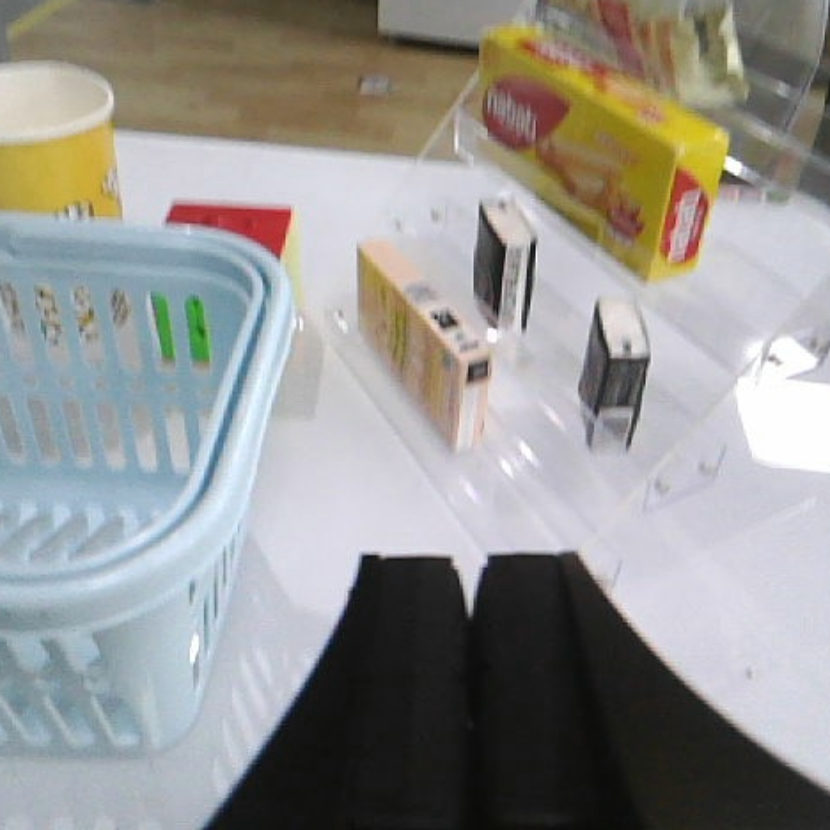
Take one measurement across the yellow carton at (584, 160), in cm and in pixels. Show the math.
Real span ≈ 8.6 cm
Edges: (558, 207), (630, 79)
Span in pixels = √((630 - 558)² + (207 - 79)²) = 147 px
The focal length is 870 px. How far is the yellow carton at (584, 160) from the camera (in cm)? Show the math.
Depth = focal length × real span / span in pixels = 870 × 8.6 / 147 = 50.9 cm
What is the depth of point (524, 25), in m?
0.570
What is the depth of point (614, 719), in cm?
7.8
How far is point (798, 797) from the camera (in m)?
0.070
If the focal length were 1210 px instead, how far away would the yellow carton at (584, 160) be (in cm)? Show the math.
Depth = focal length × real span / span in pixels = 1210 × 8.6 / 147 = 70.8 cm
